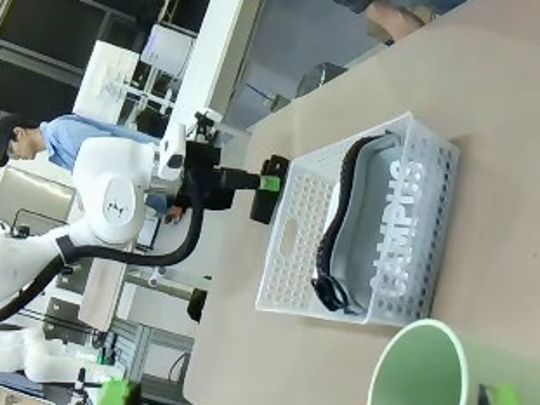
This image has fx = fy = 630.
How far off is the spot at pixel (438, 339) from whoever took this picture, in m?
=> ~0.364 metres
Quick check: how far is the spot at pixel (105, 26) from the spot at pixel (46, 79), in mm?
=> ~730 millimetres
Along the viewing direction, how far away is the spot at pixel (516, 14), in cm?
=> ~64.9 centimetres
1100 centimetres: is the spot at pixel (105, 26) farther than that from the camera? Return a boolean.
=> false
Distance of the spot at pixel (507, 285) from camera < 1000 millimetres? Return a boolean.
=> true
